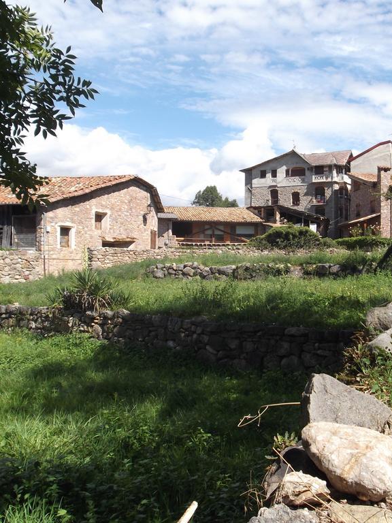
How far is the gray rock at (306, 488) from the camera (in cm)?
242.6
